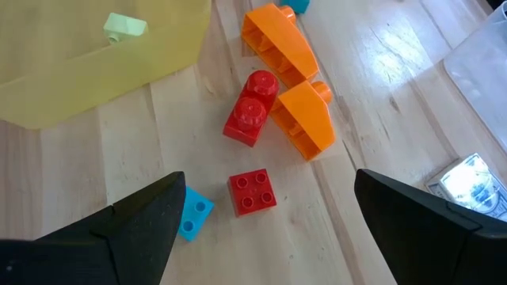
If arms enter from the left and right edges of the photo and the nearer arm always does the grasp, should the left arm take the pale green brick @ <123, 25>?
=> Yes.
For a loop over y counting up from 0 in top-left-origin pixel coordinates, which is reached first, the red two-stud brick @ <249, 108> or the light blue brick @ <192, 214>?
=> The red two-stud brick.
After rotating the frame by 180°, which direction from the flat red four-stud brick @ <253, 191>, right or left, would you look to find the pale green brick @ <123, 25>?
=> Right.
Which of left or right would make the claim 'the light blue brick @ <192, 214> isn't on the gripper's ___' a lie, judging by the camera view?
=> Left.
